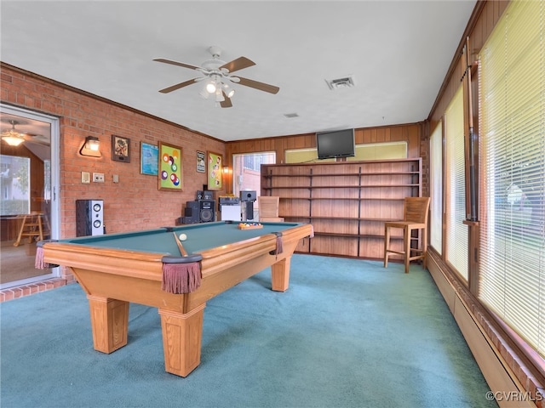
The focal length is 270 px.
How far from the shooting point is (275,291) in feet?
10.5

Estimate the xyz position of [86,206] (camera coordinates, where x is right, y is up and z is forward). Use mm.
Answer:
(-2460, -28, 3600)

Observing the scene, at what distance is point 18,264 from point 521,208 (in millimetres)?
5106

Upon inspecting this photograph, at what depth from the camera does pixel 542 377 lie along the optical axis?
42.6 inches

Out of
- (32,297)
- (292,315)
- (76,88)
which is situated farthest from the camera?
(76,88)

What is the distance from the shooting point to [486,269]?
1896 millimetres

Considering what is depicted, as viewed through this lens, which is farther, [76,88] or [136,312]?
[76,88]

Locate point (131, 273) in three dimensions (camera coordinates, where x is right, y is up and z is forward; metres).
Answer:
(-0.76, -0.37, 1.46)

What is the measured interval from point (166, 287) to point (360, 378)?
1266 millimetres

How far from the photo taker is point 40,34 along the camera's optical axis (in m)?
2.46

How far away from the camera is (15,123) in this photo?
3291 millimetres

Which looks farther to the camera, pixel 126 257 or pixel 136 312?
pixel 136 312

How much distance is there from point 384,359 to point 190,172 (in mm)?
5013

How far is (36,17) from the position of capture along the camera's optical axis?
88.0 inches

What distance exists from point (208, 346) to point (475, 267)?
2.10 metres

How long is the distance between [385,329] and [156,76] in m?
3.61

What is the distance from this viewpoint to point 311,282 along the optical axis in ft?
11.8

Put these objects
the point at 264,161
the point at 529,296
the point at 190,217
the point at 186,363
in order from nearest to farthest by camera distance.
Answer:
1. the point at 529,296
2. the point at 186,363
3. the point at 190,217
4. the point at 264,161

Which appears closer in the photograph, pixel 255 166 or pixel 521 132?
pixel 521 132

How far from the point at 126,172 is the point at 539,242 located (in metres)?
4.82

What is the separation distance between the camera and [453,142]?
3148 mm

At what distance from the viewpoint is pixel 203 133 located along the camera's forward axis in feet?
20.0

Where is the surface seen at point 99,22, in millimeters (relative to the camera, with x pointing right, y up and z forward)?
(-1460, 1532, 2295)
